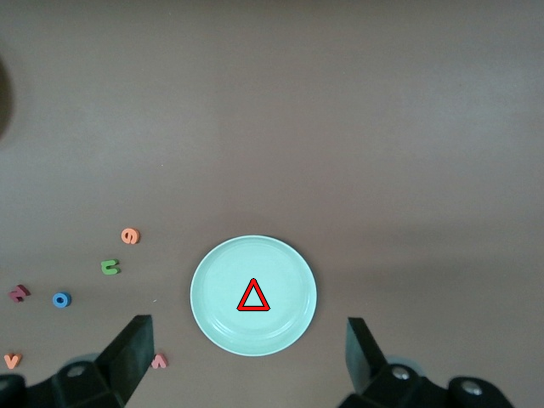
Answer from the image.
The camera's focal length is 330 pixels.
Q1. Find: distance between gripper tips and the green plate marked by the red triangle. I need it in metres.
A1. 0.379 meters

